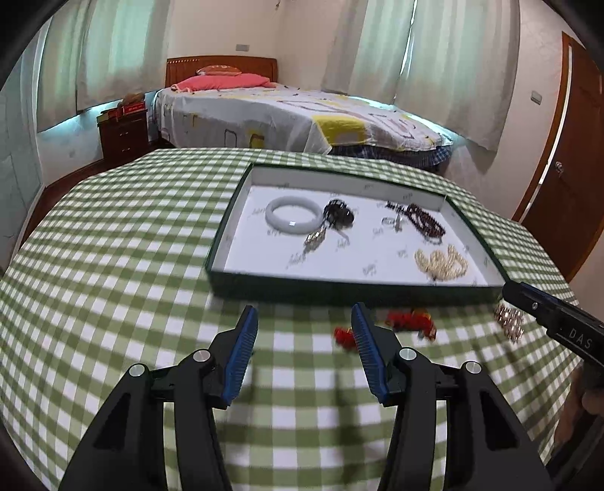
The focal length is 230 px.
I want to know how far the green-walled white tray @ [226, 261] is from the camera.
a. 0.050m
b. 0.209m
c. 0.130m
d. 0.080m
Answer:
b. 0.209m
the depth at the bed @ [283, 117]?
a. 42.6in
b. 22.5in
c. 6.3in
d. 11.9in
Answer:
b. 22.5in
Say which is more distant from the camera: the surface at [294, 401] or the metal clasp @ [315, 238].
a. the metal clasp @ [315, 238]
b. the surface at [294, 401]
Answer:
a. the metal clasp @ [315, 238]
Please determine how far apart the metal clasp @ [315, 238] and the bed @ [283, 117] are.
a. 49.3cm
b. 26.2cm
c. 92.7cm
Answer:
a. 49.3cm
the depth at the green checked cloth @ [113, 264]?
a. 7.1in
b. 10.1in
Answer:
a. 7.1in
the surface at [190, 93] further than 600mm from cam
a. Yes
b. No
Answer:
a. Yes
